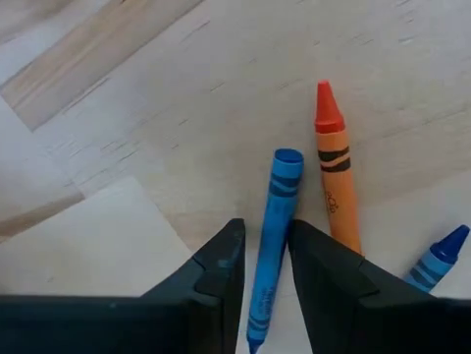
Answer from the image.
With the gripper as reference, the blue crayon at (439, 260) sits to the right.
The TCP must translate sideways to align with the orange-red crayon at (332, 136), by 0.014 m right.
